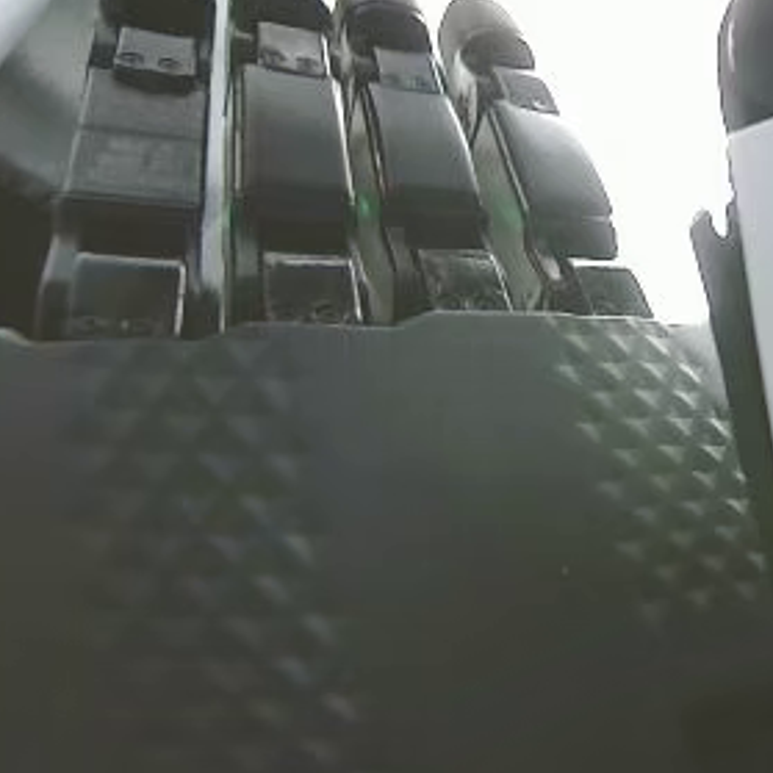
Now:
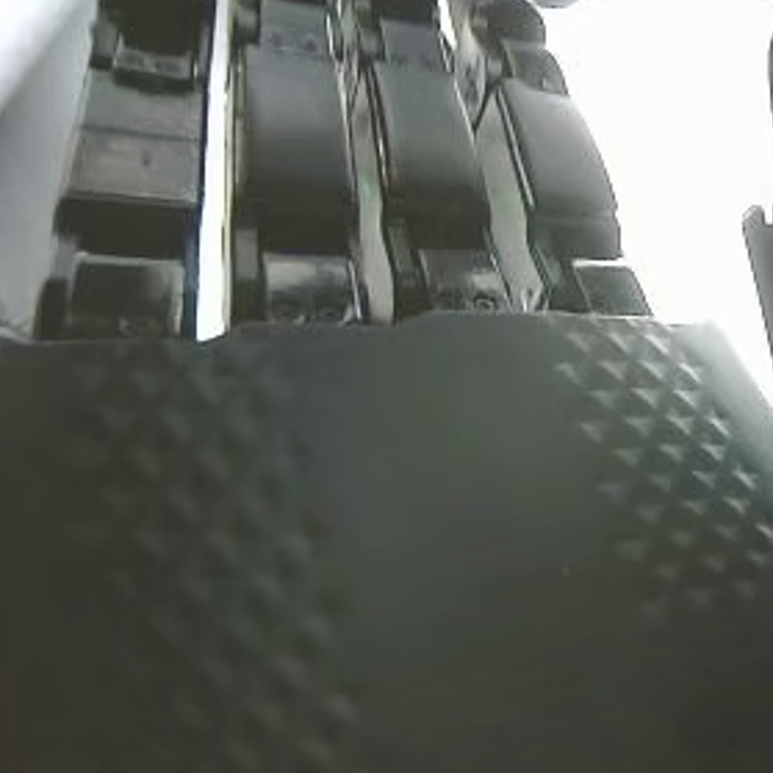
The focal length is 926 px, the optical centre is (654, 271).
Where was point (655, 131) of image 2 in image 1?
out of view
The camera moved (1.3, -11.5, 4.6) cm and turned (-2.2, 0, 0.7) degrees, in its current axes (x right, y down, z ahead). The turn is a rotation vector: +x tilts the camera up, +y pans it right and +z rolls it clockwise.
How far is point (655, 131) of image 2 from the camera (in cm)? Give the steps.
Same point in image 1: out of view, so can't triangulate
Depth by eye ≈ 50.9 cm
